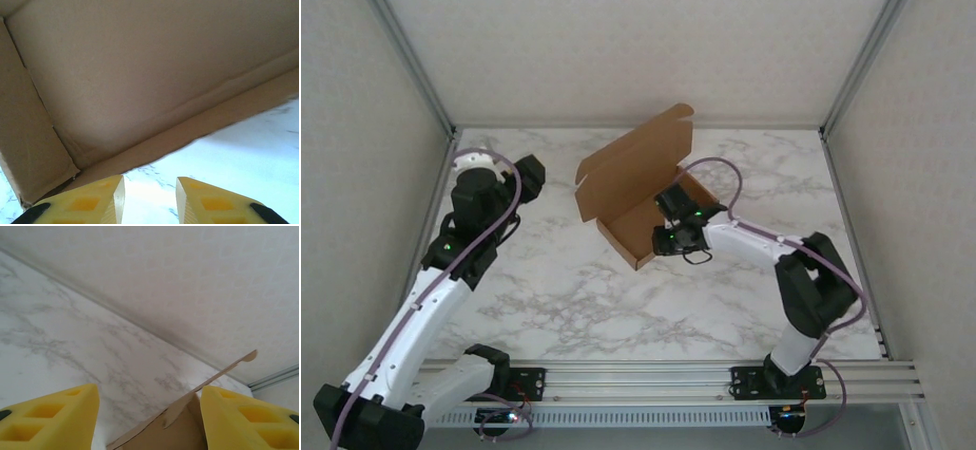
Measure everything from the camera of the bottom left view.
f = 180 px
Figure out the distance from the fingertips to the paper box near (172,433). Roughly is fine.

17 inches

